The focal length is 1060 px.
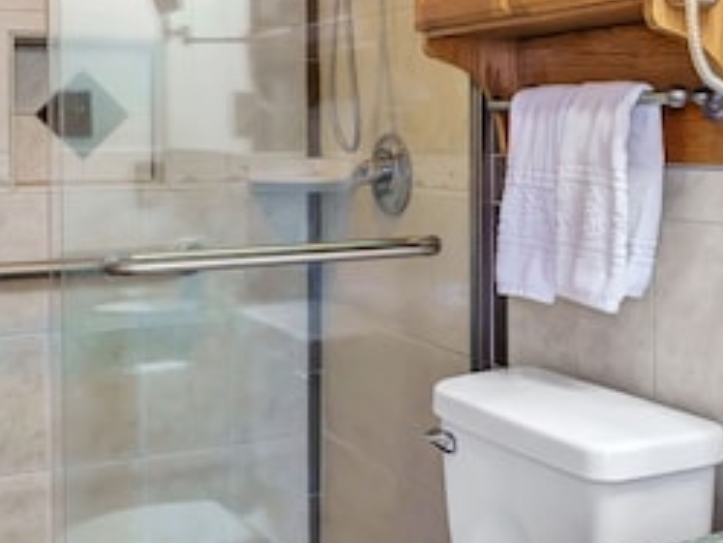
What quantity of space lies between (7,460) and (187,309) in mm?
910

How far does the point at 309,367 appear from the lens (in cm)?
213

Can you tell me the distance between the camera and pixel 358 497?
221cm

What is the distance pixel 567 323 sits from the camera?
71.3 inches

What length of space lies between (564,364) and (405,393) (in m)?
0.44

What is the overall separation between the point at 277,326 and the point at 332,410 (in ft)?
0.71

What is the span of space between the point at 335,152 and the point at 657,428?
851mm

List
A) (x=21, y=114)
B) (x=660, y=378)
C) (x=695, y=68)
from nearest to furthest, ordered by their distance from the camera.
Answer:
(x=695, y=68) < (x=660, y=378) < (x=21, y=114)

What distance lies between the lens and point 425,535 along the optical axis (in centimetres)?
216

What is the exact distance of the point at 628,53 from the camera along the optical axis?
1.55 m

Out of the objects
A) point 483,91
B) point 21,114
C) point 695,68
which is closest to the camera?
point 695,68

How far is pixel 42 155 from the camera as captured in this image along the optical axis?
2582 mm

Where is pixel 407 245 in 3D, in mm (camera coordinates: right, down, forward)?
(94, -54, 2092)

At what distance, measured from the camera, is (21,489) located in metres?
2.67

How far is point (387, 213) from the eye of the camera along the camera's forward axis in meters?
2.06

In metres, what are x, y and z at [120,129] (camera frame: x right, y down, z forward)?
(-0.41, -0.25, 1.86)

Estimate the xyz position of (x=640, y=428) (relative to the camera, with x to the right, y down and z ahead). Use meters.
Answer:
(0.37, 0.21, 1.42)

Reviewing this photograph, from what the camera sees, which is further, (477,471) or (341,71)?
(341,71)

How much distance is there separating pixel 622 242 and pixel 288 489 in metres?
0.97

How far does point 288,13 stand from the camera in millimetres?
1909

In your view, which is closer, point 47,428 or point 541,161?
point 541,161

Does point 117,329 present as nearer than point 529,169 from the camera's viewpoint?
No

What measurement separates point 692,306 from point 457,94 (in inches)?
27.8
